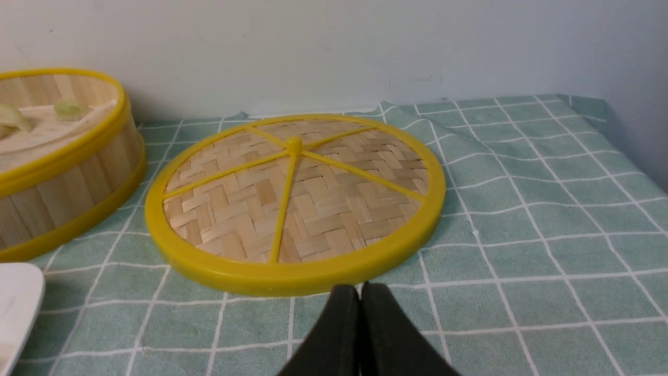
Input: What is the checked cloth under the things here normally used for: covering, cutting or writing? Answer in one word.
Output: Covering
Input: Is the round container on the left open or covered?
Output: Open
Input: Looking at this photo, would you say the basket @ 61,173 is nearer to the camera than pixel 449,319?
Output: no
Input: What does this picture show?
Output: A woven round lid with a yellow rim lies on a green checked cloth, with a round yellow-rimmed basket to its left and a dark gripper at the bottom edge.
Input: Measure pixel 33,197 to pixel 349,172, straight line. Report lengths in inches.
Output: 9.3 inches
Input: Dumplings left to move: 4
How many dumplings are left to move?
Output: 4 dumplings
